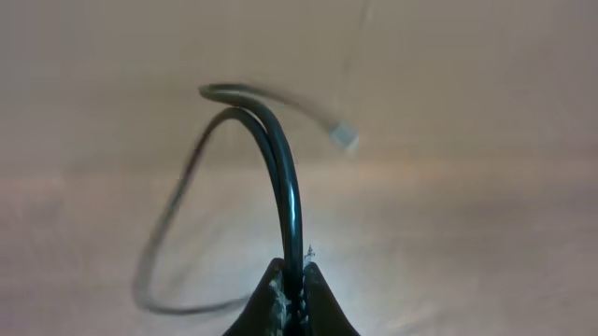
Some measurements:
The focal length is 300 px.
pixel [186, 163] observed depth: 470 mm
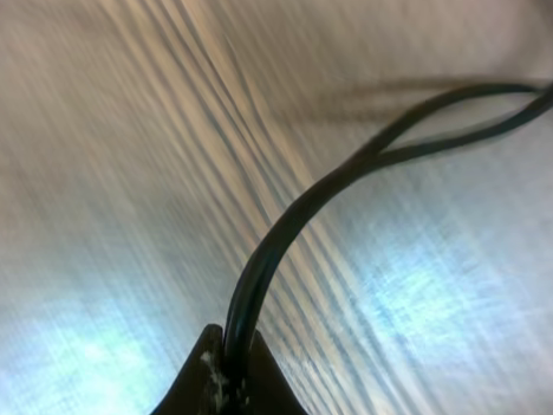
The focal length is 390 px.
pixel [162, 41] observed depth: 154 mm
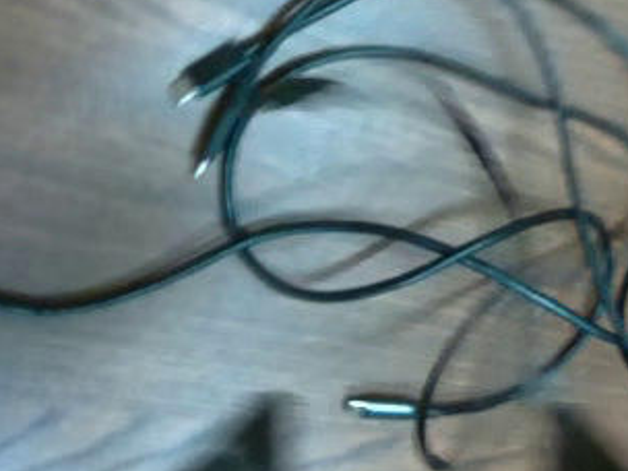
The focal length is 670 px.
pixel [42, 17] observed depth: 241 mm
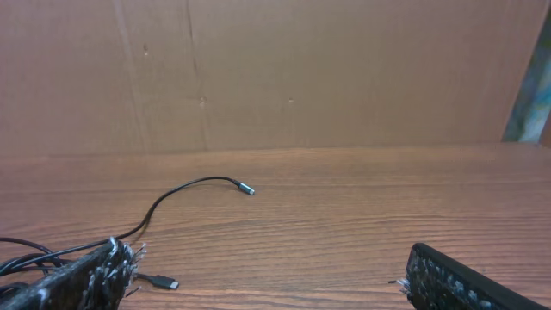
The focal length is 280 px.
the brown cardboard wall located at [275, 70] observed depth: 565 mm
